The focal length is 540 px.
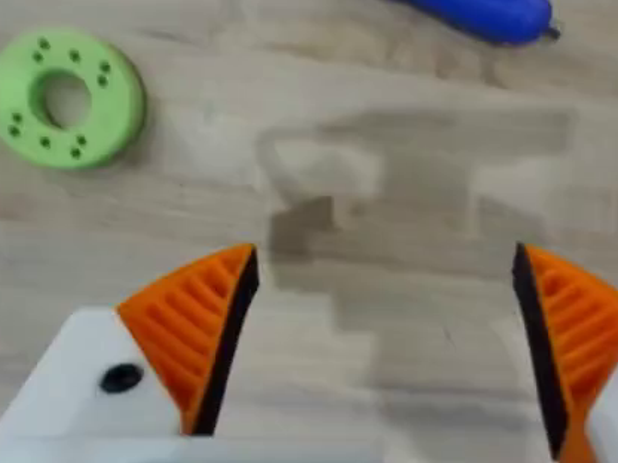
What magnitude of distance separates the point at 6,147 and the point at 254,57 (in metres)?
0.172

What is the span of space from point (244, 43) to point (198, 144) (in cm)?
7.4

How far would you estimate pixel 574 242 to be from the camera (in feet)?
1.230

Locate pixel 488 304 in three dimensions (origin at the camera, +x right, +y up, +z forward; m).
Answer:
(0.130, -0.054, 0.382)

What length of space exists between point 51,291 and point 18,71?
143mm

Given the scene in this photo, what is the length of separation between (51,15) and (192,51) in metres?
0.091

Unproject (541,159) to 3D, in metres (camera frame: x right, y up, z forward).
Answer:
(0.165, 0.051, 0.369)

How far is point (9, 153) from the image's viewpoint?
1.254 feet

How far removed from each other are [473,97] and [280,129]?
0.135m

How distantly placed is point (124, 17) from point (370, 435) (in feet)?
1.098

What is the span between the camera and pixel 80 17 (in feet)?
1.219

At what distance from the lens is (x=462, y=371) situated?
1.276ft

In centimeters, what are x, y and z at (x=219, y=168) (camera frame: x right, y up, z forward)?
(-6.0, 4.3, 37.8)

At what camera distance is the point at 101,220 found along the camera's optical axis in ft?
1.262

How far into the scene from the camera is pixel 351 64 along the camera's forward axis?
0.368 meters

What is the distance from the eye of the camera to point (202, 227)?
0.383m

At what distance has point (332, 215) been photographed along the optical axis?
1.244 feet

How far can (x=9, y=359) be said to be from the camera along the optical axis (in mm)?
397
